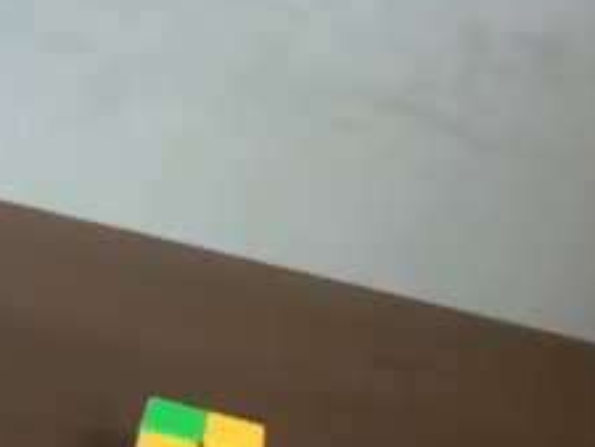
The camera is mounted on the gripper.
z offset the surface at [588, 281] from the surface at [109, 286] (cm): 12
the surface at [371, 347] observed depth (cm): 56
range the surface at [580, 183] to the surface at [527, 11] (cm): 12
distance between the surface at [371, 347] and the surface at [109, 286] (cm): 17
lens-to-surface at [580, 183] distance (cm): 62
the surface at [527, 11] camera distance (cm): 58
